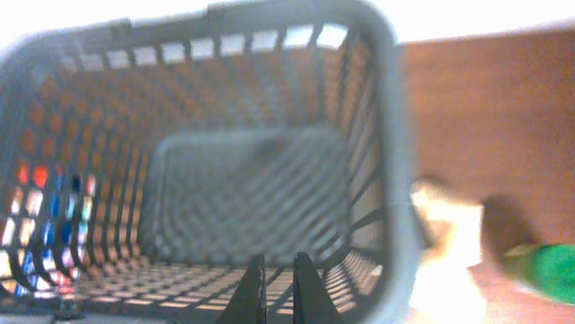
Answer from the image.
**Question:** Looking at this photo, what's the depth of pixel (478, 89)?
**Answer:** 19.1 in

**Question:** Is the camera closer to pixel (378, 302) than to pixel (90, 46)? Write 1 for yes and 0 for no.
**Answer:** 1

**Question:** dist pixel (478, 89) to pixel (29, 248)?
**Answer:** 26.5 in

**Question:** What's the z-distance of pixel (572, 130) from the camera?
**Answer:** 17.3 in

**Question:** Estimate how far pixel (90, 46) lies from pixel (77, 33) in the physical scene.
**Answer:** 0.7 in

